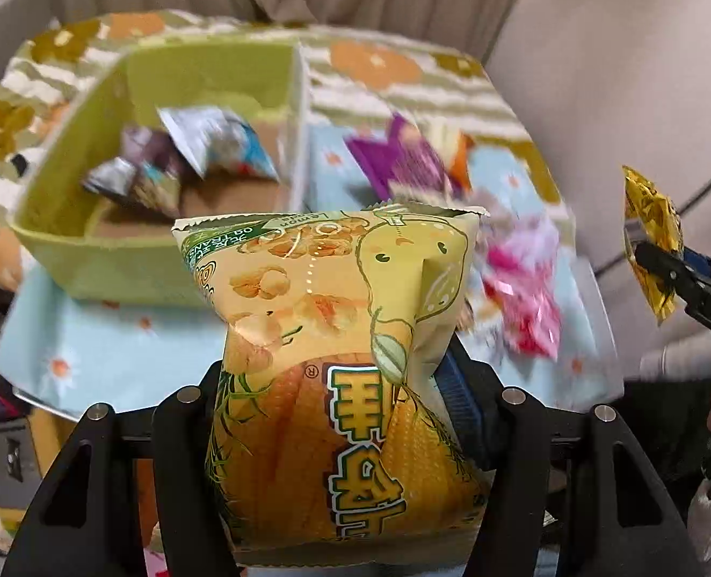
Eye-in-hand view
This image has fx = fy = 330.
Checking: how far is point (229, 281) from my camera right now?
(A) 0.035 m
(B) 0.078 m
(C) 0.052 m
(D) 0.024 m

B

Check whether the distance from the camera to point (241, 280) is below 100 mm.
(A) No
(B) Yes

B

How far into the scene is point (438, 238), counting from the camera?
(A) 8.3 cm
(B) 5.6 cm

A

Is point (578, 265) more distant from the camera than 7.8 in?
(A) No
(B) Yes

B

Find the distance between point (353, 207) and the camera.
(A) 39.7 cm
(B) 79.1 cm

A

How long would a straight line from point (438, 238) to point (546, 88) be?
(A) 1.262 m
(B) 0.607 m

A

